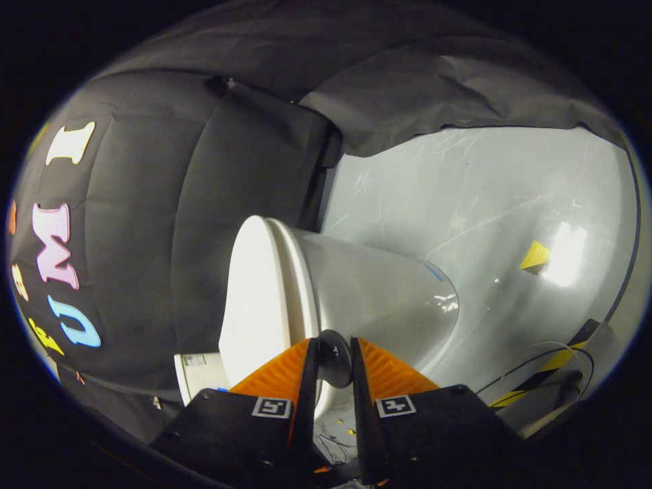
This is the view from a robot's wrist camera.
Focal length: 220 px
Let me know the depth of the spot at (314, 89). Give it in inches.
22.0
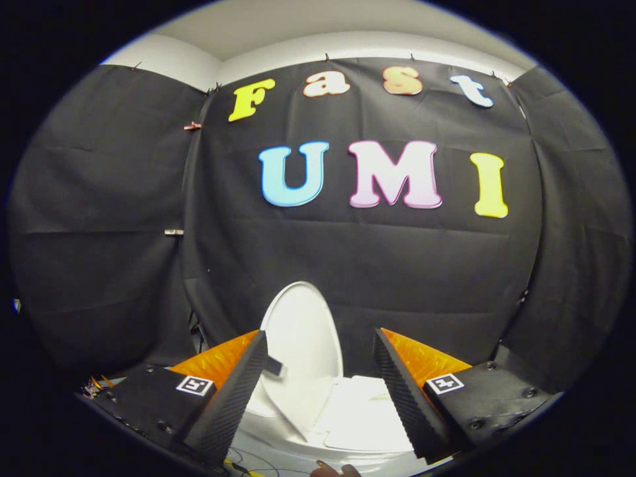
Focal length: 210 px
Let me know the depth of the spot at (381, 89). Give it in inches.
29.6
